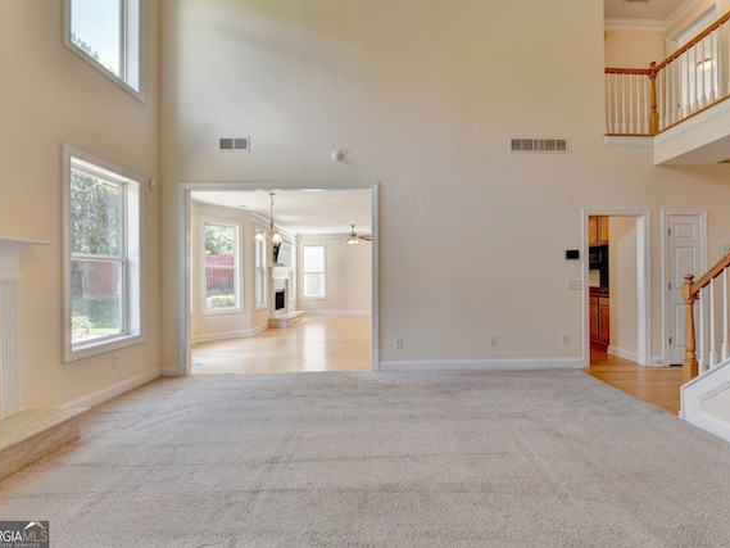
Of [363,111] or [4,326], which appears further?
[363,111]

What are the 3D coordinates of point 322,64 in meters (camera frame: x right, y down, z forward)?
(-0.51, -2.58, 4.50)

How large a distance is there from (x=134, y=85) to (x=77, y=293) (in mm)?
2379

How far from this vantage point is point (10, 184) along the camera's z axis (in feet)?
8.92

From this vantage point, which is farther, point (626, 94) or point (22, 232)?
point (626, 94)

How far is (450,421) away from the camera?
2.93 metres

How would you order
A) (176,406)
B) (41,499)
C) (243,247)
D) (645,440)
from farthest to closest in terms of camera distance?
(243,247) > (176,406) > (645,440) > (41,499)

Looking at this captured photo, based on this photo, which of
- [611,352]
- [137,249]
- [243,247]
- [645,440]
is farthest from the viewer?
[243,247]

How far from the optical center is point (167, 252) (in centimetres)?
451

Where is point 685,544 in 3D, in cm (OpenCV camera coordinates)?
(141, 118, 154)

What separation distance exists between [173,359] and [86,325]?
3.73 ft

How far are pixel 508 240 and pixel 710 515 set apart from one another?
10.5 feet

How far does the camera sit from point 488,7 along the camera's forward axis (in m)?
4.47

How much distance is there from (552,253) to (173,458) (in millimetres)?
4390

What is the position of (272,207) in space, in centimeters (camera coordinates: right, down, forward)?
(-182, -132, 727)

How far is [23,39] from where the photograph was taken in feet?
9.29

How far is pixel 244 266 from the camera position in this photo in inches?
298

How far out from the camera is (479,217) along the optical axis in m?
4.48

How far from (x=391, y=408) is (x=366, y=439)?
0.65 meters

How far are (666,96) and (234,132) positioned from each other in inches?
214

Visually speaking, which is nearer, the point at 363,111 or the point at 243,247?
the point at 363,111

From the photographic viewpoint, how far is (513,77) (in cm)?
447

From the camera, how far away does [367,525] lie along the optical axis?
1.73m
